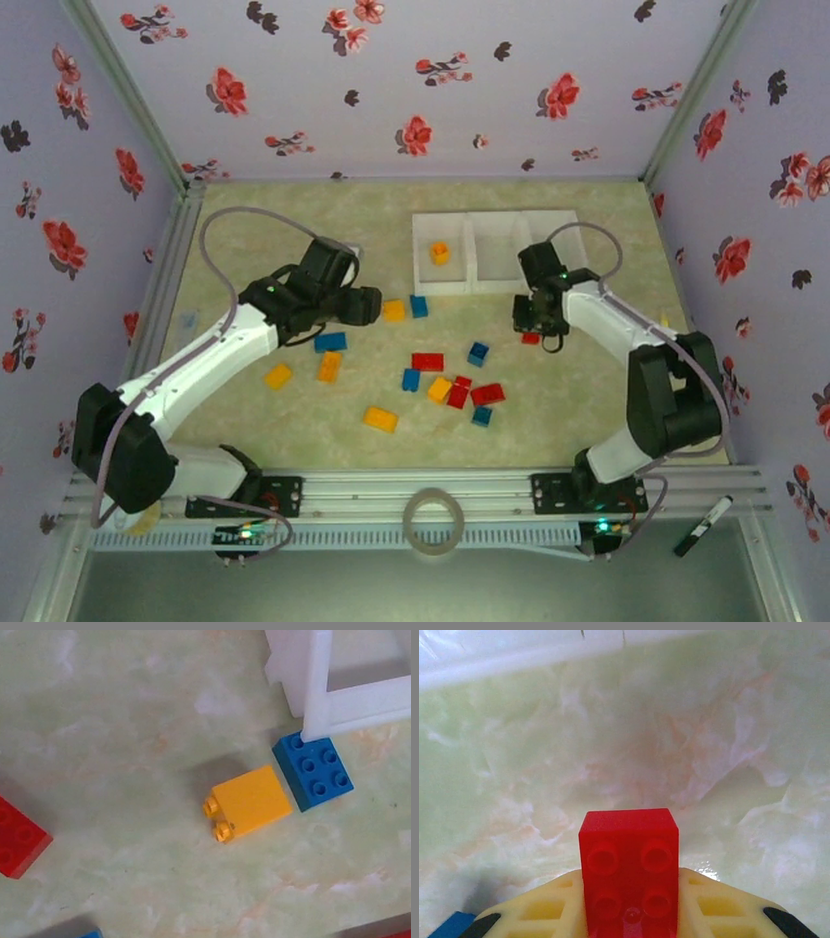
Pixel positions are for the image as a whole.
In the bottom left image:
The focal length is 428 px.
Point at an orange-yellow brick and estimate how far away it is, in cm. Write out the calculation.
Position in the image: (246, 804)
Endpoints: (234, 779), (257, 828)
Size in the image = sqrt((257 - 234)^2 + (828 - 779)^2) = 54 px
True size ≈ 3.1 cm
Depth = focal length * true size / size in the image = 428 * 3.1 / 54 = 24.6 cm
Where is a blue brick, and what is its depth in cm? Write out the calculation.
Position in the image: (314, 770)
Endpoints: (296, 733), (328, 800)
Size in the image = sqrt((328 - 296)^2 + (800 - 733)^2) = 74 px
True size ≈ 4.7 cm
Depth = focal length * true size / size in the image = 428 * 4.7 / 74 = 27.2 cm
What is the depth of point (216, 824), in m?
0.264
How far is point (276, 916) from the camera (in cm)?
26.6
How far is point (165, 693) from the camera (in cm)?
28.3
